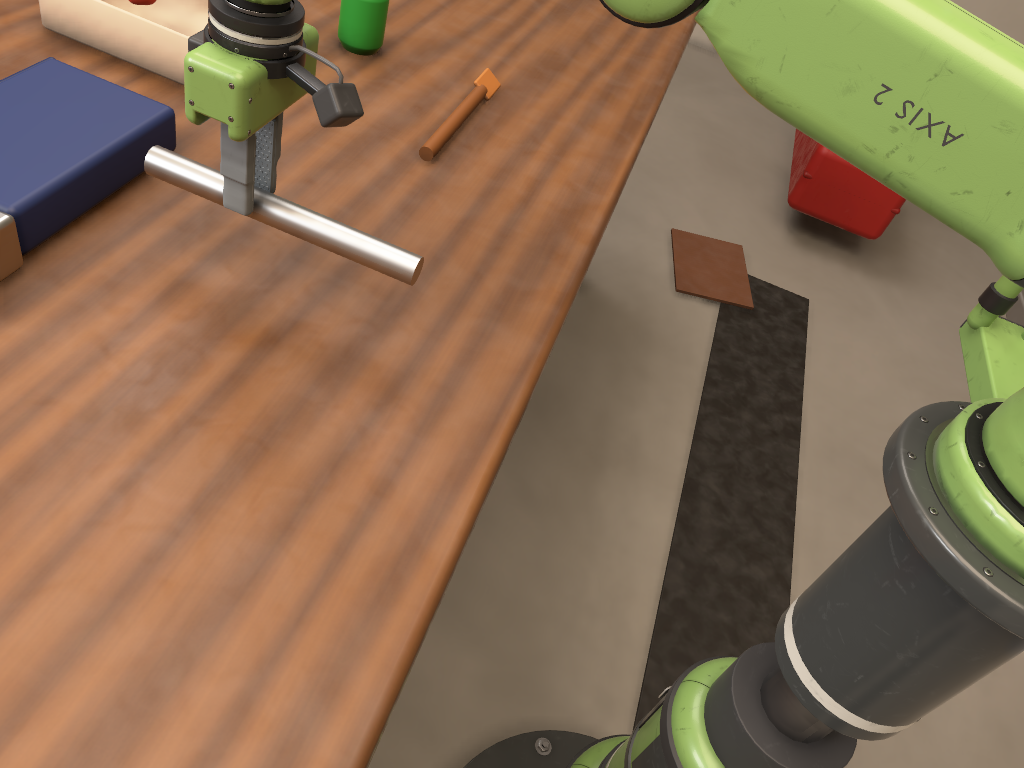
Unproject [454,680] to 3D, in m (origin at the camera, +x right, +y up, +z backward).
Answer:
(-0.092, -0.473, -1.296)

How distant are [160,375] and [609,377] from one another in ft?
4.447

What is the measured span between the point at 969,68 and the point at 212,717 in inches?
20.15

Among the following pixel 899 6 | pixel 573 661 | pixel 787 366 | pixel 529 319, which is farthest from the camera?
pixel 787 366

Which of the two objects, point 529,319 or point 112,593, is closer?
point 112,593

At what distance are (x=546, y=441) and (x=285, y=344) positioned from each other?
41.74 inches

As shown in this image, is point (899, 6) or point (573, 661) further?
point (573, 661)

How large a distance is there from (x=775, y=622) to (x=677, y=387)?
605 mm

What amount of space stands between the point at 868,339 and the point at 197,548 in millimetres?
2131

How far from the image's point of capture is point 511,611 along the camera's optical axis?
1.407 m

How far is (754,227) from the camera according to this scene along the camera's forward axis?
2.550 m

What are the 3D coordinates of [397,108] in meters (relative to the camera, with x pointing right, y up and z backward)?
(-0.141, 0.340, -1.004)

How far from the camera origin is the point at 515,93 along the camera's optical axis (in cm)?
111.4

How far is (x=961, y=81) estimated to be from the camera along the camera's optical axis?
358 millimetres

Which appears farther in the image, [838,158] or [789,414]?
[838,158]

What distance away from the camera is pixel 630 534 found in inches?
62.56

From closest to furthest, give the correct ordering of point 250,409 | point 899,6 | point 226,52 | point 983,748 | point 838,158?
point 899,6 < point 226,52 < point 250,409 < point 983,748 < point 838,158

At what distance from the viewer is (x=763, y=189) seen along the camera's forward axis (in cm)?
274.4

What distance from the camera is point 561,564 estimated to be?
1.500 metres

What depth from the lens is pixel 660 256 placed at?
229.8 centimetres

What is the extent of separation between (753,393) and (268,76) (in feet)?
5.297

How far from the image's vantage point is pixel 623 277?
218.1cm

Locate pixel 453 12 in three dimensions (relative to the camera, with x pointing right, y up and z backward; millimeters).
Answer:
(-90, 570, -1248)
